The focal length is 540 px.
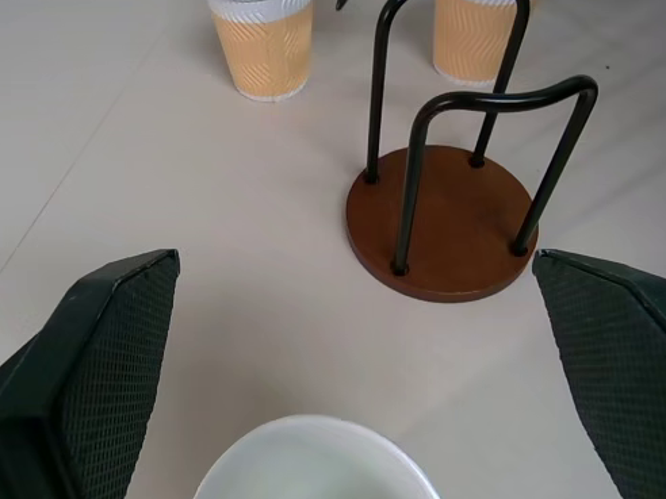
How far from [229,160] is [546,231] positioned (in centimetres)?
19.3

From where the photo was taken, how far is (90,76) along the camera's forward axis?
1.280 feet

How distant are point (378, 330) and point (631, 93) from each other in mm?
250

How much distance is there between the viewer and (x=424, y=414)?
0.248 meters

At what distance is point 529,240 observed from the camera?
0.913 feet

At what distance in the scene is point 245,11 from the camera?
31.0cm

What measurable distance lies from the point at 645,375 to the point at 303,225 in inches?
9.52

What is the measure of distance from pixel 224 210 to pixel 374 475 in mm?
189

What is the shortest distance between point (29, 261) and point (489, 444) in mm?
263

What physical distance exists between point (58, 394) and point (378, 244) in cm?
23.8

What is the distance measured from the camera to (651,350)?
0.073 metres

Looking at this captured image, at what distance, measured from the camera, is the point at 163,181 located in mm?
329

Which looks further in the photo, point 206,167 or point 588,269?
point 206,167

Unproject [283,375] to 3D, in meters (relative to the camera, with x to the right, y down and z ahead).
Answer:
(-0.024, 0.060, 0.258)

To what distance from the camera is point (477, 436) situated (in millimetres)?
242

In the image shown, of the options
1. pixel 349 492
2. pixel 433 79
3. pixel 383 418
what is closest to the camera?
pixel 349 492

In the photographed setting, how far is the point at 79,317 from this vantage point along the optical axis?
6.8 cm

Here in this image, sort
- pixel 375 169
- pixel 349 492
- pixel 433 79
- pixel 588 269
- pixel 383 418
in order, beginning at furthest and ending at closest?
pixel 433 79 > pixel 375 169 > pixel 383 418 > pixel 349 492 > pixel 588 269

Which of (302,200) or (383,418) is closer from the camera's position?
(383,418)

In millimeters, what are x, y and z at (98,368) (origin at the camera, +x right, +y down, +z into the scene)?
(-30, 15, 66)

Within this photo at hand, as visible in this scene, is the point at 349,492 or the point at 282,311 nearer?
the point at 349,492

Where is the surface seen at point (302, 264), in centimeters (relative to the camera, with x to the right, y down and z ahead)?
(-1.7, 0.8, 29.2)

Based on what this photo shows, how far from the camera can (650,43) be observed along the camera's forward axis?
1.298ft
